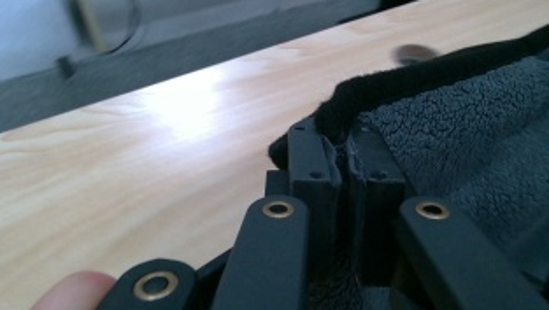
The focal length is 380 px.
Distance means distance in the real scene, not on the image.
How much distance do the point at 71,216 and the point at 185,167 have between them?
7.4 centimetres

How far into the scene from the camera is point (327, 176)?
84 mm

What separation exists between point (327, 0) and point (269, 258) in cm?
185.0

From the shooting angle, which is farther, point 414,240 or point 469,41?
point 469,41

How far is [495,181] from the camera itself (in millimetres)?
158

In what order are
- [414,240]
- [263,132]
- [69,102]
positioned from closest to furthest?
[414,240]
[263,132]
[69,102]

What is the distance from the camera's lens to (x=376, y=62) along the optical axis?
349mm

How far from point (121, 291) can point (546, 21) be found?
19.84 inches

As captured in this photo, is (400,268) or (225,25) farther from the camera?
(225,25)

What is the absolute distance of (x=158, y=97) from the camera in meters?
0.312

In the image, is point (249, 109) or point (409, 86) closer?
point (409, 86)

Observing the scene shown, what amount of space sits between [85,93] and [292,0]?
0.978 metres

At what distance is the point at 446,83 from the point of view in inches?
5.84

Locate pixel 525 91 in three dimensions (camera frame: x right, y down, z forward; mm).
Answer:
(109, -27, 158)

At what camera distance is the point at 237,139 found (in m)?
0.283

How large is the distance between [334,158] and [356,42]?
0.304 metres

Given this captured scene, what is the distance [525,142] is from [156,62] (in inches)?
55.08

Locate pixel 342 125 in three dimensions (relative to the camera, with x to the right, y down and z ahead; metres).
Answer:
(0.021, -0.009, 0.114)

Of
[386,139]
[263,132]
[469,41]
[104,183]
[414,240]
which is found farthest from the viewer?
[469,41]

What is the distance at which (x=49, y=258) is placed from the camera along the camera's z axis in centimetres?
22.1

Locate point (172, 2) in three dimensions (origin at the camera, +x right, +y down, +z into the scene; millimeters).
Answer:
(-442, -665, 1661)

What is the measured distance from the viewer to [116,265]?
8.60 inches

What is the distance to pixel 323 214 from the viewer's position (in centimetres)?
8.4
